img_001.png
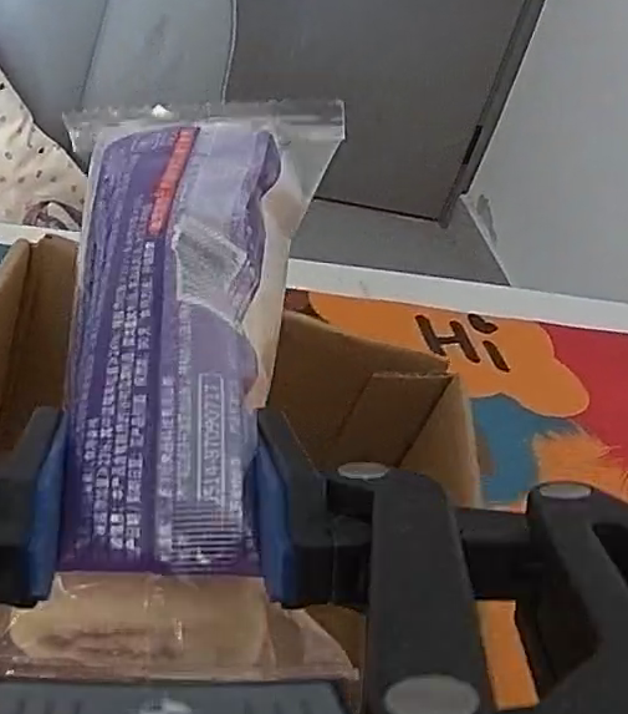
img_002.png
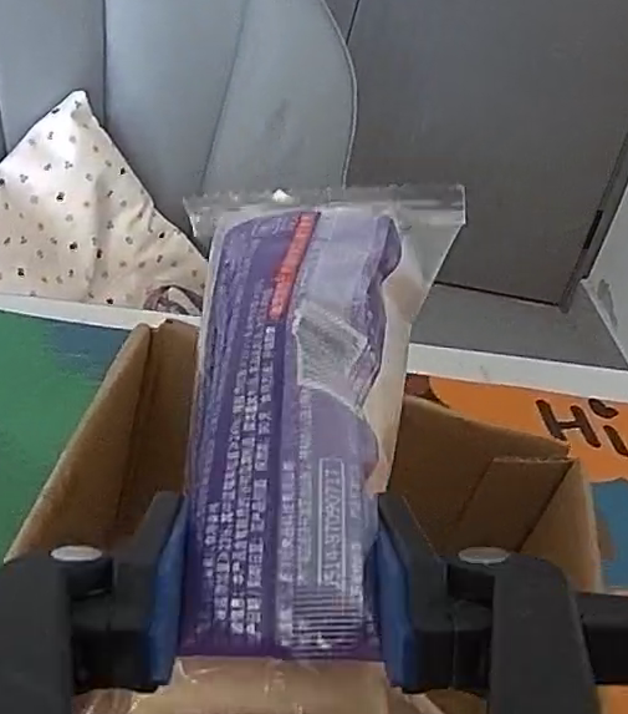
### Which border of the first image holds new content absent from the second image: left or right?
Right.

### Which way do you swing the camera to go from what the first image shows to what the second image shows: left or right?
Left.

